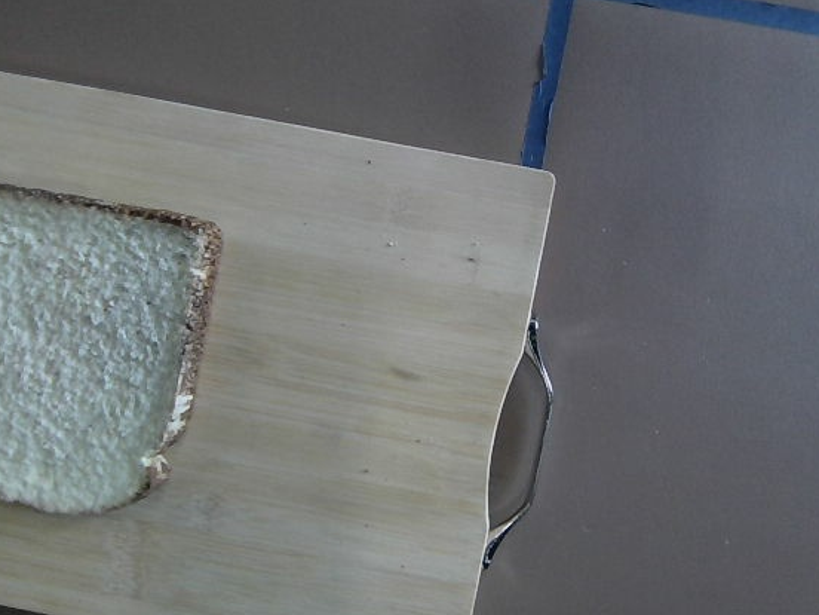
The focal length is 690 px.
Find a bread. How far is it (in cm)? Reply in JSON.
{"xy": [86, 293], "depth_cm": 30.8}
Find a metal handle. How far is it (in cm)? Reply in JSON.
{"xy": [531, 349], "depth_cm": 31.5}
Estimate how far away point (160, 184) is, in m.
0.308
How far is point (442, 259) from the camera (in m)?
0.306
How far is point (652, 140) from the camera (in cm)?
31.2
